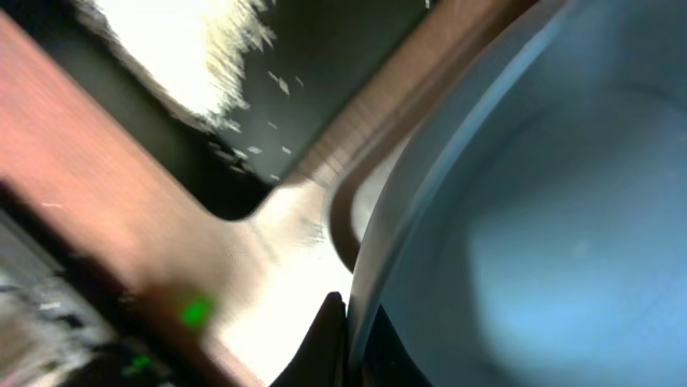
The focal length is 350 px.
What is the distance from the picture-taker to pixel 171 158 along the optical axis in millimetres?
219

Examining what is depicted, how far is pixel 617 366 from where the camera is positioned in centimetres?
14.2

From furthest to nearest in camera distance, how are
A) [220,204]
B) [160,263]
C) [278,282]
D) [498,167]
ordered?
[160,263] → [278,282] → [220,204] → [498,167]

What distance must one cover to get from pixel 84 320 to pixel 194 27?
0.240 meters

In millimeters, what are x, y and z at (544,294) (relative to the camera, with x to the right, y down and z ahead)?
(82, 41, 138)

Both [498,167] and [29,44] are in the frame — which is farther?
[29,44]

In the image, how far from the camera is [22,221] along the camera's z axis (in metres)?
0.291

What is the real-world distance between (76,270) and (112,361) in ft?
0.276

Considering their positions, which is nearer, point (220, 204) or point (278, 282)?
point (220, 204)

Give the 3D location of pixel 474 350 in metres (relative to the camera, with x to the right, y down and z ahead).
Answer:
(0.054, 0.064, 0.139)

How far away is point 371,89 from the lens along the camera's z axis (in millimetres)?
201

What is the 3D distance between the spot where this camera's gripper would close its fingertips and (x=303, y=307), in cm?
16.7

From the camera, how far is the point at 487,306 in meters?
0.137

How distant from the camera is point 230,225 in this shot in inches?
9.87

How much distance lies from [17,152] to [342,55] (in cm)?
28.5

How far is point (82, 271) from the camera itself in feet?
0.958

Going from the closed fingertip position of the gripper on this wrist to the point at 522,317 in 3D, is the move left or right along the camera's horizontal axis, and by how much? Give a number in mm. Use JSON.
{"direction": "right", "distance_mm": 74}

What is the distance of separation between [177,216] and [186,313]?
0.083 m

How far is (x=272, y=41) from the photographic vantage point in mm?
207

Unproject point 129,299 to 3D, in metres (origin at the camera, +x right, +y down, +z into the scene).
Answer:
(-0.180, 0.091, 0.294)

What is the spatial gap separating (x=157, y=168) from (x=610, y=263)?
271 millimetres

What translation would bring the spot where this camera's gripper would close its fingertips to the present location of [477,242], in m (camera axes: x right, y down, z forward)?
(0.052, -0.016, 0.036)

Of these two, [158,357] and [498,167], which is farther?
[158,357]

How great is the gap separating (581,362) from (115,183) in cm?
31.0

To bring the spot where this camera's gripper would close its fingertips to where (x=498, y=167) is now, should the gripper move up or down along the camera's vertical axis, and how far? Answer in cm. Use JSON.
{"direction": "up", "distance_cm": 4.4}

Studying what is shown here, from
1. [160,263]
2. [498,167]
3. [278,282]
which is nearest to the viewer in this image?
[498,167]

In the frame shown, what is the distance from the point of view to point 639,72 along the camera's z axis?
0.360 feet
